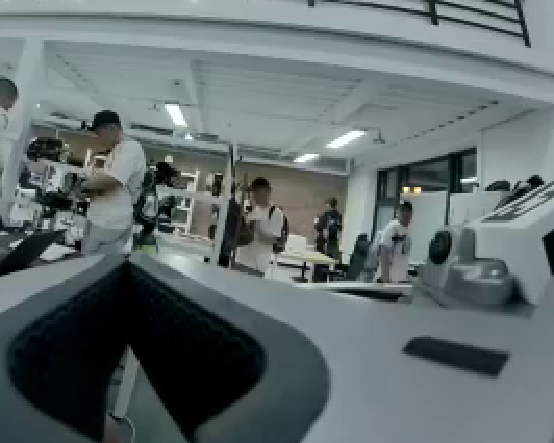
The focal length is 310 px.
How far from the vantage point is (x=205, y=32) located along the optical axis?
7.687 ft

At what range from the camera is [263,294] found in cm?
9.7

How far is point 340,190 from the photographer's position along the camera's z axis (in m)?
6.278

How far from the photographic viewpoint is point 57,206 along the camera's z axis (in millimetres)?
2364

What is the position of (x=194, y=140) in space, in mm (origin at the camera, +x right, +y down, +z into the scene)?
(-642, -645, 2507)

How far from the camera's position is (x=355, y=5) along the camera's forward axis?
276.9 centimetres

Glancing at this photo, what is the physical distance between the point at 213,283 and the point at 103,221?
1.856m

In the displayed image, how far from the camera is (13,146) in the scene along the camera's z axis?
6.842 ft

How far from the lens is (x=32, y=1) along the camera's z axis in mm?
1866

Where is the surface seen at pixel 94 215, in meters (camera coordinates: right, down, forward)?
(-1.036, 0.020, 1.691)

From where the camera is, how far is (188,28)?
2.302m

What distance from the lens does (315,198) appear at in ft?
20.264

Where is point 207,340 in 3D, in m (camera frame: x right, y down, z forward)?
(-0.016, 0.032, 0.087)
